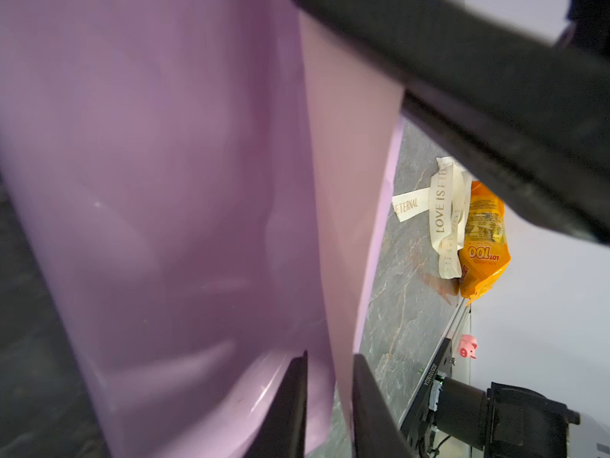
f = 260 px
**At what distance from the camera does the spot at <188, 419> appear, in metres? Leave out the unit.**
0.104

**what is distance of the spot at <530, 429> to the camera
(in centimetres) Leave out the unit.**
25.6

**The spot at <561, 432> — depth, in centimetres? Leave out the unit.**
24.2

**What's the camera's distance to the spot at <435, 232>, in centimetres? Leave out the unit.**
31.3

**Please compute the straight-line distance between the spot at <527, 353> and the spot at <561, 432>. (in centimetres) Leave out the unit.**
35.9

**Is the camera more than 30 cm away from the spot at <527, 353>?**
Yes.

